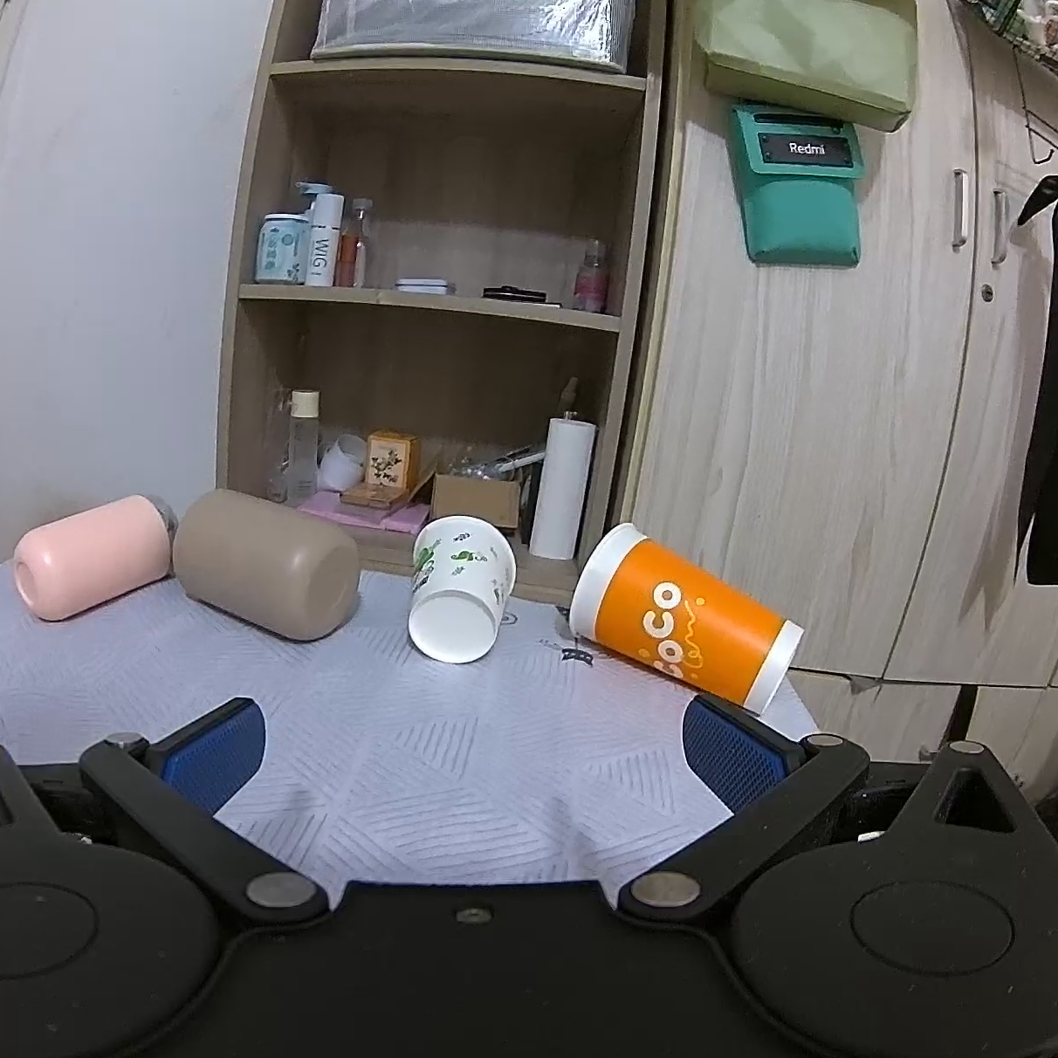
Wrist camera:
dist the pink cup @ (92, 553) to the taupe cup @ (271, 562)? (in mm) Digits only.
124

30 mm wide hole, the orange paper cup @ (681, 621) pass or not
No

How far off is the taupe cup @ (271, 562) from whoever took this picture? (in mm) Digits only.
364

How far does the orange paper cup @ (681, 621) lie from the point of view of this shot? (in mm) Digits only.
372

